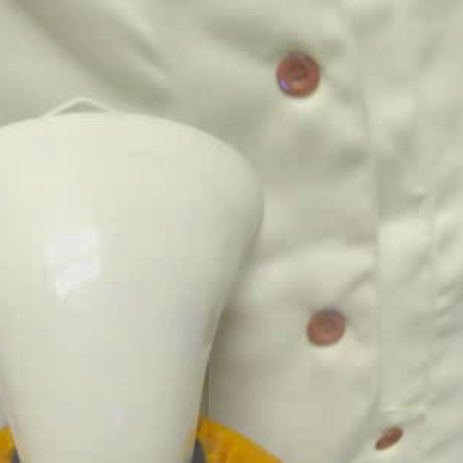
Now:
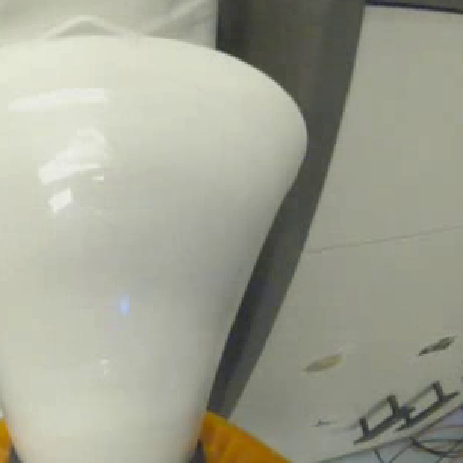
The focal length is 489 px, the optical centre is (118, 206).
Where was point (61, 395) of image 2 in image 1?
moved
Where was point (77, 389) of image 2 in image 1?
moved
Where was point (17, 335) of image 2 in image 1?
moved
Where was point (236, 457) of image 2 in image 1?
on the gripper
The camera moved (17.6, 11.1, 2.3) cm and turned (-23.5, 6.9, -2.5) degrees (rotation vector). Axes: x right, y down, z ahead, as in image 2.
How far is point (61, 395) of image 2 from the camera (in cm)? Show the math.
In image 1: it moved, so can't triangulate
Depth by eye ≈ 9.6 cm
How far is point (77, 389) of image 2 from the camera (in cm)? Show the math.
In image 1: it moved, so can't triangulate
Depth by eye ≈ 9.5 cm
